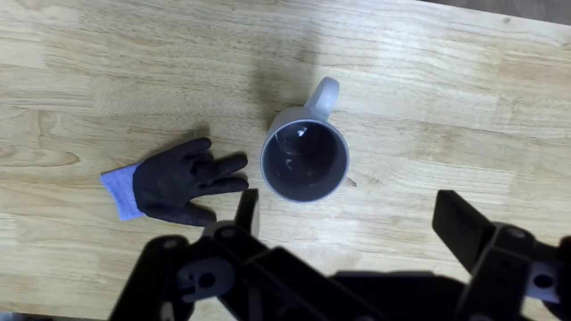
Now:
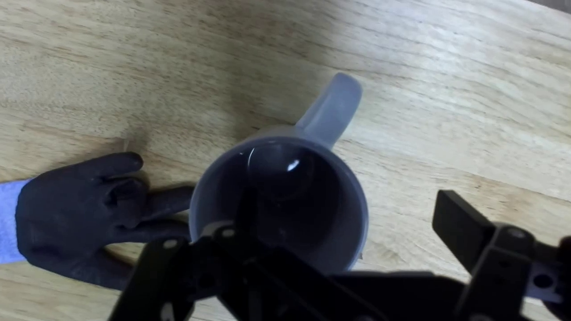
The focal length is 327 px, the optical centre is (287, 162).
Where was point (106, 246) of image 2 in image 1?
[191, 200]
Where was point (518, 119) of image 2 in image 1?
[445, 81]
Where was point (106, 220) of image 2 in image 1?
[192, 182]
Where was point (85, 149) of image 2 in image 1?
[169, 139]
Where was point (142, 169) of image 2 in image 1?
[210, 147]
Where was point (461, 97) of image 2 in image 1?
[407, 72]
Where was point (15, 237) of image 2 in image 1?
[135, 201]
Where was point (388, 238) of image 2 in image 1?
[372, 171]
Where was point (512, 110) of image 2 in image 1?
[441, 76]
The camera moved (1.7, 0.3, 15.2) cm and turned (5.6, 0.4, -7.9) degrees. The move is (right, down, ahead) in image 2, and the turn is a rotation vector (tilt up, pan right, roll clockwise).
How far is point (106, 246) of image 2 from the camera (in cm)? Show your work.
Same point in image 1: (191, 200)
Lens distortion: small
Without the rotation = (191, 200) rotated by (-5.6, -0.4, 7.9) degrees = (181, 219)
Shift in x = 181 − 106 = 75 px
Pixels from centre = 181 − 287 = -106 px
Depth = (focal length × move right − pixels from centre × move ahead) / shift = (327 × 1.7 − (-106) × 15.2) / 75 = (555.9 − (-1611.2)) / 75 = 2167.1 / 75 = 28.9 cm
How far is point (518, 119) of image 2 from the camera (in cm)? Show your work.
Same point in image 1: (445, 81)
Lens distortion: small
Without the rotation = (445, 81) rotated by (-5.6, -0.4, 7.9) degrees = (447, 136)
Shift in x = 447 − 518 = -71 px
Pixels from centre = 447 − 287 = 160 px
Depth = (focal length × move right − pixels from centre × move ahead) / shift = (327 × 1.7 − 160 × 15.2) / (-71) = (555.9 − 2432) / (-71) = -1876.1 / (-71) = 26.4 cm
